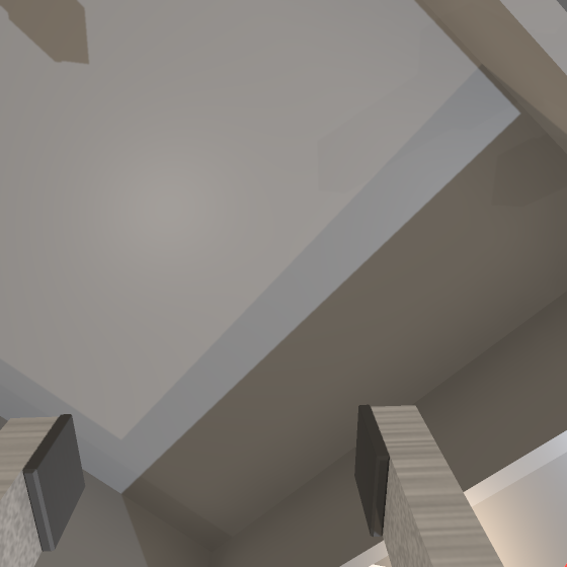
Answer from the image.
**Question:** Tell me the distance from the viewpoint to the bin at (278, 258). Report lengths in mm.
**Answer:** Seen from the camera, the bin at (278, 258) lies at a depth of 201 mm.

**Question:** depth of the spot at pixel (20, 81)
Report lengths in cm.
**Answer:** The range from the camera to the spot at pixel (20, 81) is 18.2 cm.

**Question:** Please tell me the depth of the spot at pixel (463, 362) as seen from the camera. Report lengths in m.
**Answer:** In this image, the depth of the spot at pixel (463, 362) is roughly 0.213 m.

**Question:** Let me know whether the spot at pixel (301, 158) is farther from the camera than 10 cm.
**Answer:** Yes

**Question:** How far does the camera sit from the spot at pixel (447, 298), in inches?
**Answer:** The spot at pixel (447, 298) has a depth from the camera of 7.9 in.

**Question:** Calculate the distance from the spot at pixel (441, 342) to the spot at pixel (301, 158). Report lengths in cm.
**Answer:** A straight line from the spot at pixel (441, 342) to the spot at pixel (301, 158) would be 10.5 cm long.

